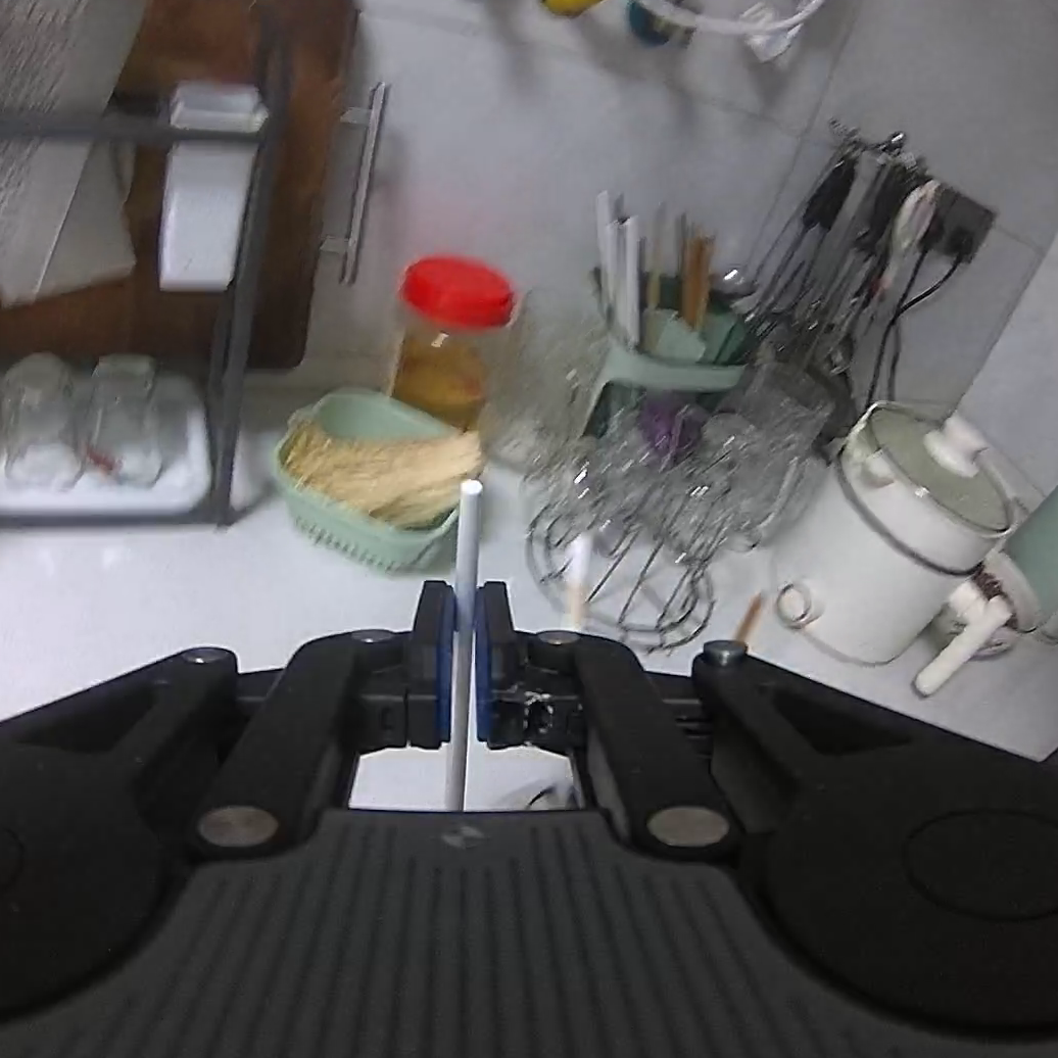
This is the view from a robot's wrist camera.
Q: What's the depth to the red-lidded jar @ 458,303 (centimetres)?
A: Close to 58.6cm.
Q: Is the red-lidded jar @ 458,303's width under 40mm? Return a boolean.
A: False
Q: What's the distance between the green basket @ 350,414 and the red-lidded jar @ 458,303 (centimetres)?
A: Close to 12.2cm.
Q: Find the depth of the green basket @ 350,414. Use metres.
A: 0.609m.
